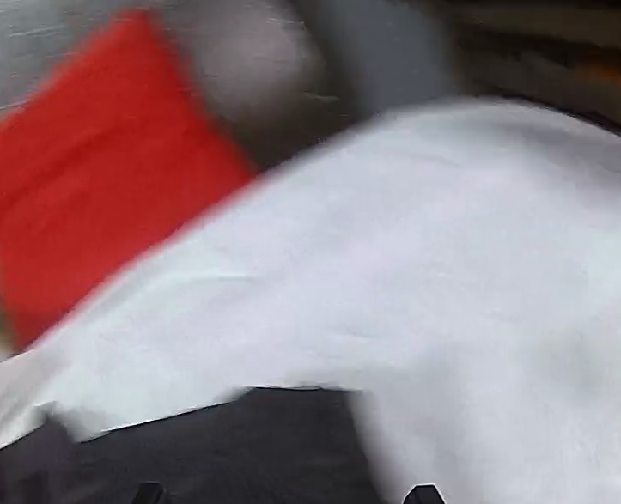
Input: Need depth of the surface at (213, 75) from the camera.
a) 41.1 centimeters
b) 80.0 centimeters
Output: b
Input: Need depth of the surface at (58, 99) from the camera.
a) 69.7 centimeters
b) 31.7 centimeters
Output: a
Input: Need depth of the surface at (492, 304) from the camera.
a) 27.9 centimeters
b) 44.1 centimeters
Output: a
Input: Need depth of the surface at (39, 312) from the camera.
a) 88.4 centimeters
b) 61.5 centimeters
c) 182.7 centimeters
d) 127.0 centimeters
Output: b
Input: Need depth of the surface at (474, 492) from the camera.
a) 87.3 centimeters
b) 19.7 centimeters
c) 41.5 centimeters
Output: b
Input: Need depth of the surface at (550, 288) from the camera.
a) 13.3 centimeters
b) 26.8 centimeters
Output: b
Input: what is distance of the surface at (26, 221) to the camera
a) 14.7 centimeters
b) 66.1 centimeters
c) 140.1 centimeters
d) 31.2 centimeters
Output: b
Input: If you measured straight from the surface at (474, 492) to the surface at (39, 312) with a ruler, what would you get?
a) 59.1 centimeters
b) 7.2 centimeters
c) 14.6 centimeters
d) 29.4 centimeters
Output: a
